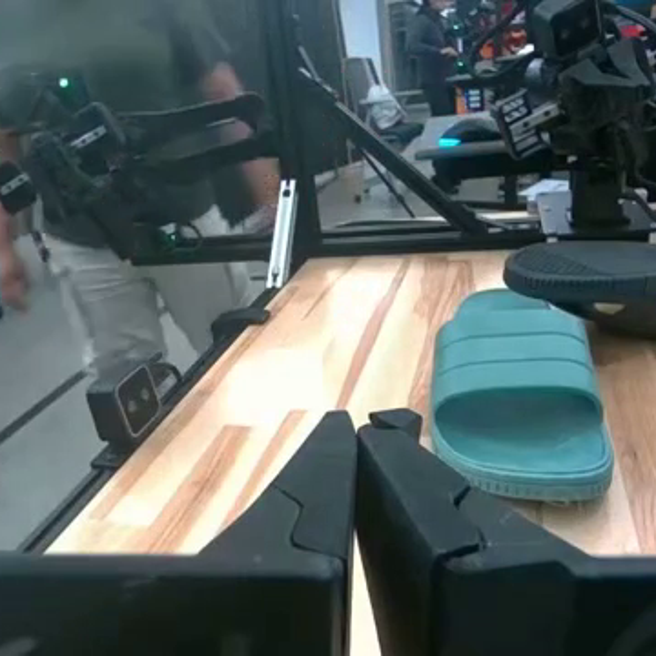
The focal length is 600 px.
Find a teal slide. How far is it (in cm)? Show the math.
Location: (518, 427)
Edge pixels: (432, 395), (598, 395)
Apparent span = 598 - 432 = 166 px
True span ≈ 9.3 cm
Distance = focal length * true span / apparent span = 600 * 9.3 / 166 = 33.6 cm
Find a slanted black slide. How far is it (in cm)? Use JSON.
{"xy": [631, 285], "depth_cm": 42.4}
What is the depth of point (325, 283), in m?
0.721
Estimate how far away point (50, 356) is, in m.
2.888
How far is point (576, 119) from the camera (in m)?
0.537
